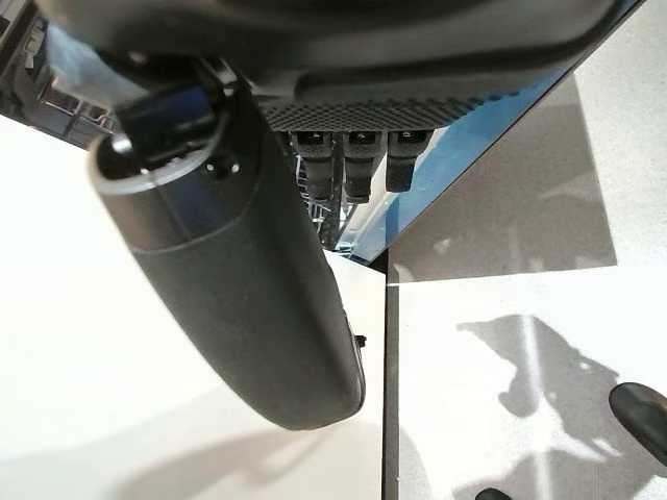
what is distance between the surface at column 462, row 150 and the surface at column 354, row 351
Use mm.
288
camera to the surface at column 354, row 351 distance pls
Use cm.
10.1
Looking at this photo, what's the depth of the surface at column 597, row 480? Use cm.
50.5
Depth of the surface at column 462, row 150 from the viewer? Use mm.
320
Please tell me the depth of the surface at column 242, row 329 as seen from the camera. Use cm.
6.6
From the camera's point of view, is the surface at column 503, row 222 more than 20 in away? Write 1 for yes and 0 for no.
1
